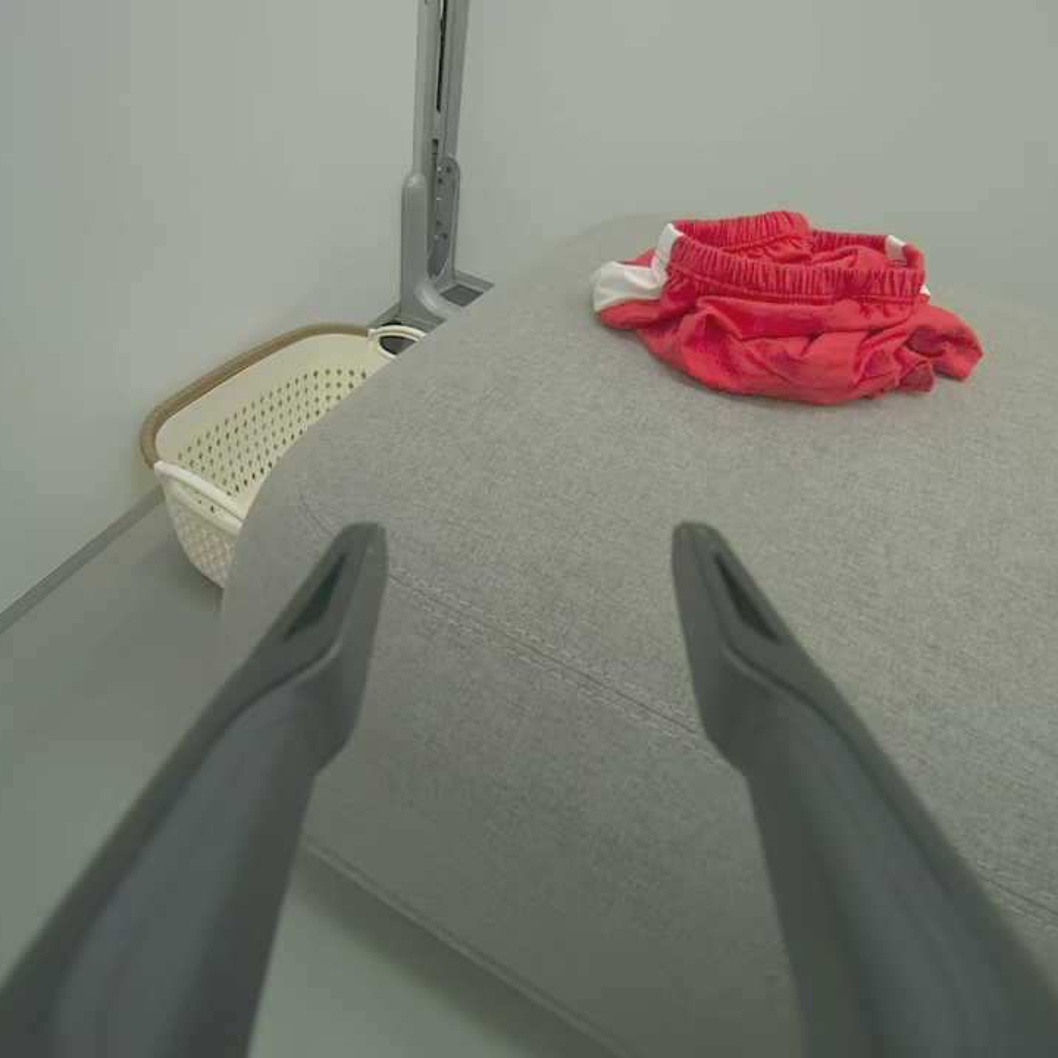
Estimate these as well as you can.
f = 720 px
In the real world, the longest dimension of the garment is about 20.7 centimetres.
